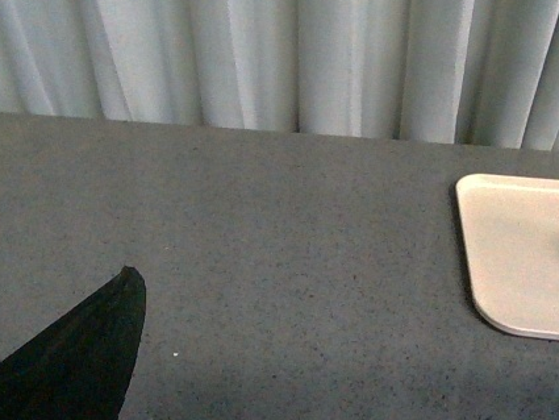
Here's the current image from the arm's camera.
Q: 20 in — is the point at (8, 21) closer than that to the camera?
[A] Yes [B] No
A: [B] No
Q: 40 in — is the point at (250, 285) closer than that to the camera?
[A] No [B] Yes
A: [B] Yes
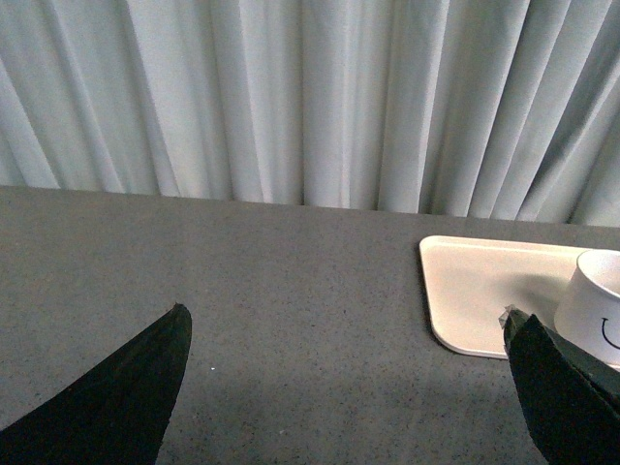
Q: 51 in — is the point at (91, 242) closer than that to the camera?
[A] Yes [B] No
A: [A] Yes
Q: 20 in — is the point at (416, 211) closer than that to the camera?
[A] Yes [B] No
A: [B] No
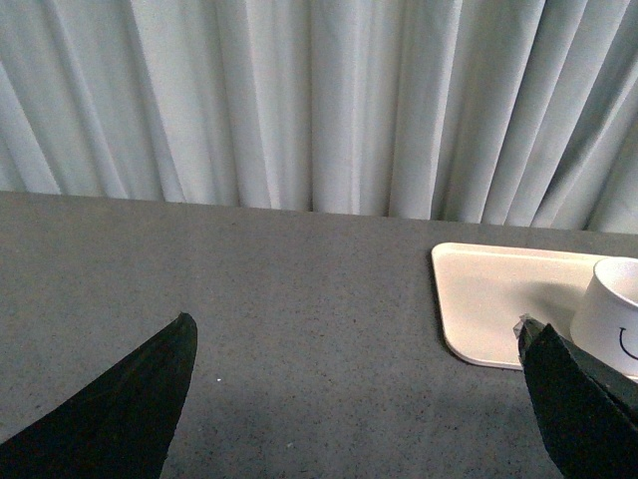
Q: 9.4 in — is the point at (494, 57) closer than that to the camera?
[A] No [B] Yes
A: [A] No
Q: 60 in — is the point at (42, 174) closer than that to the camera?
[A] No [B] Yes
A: [B] Yes
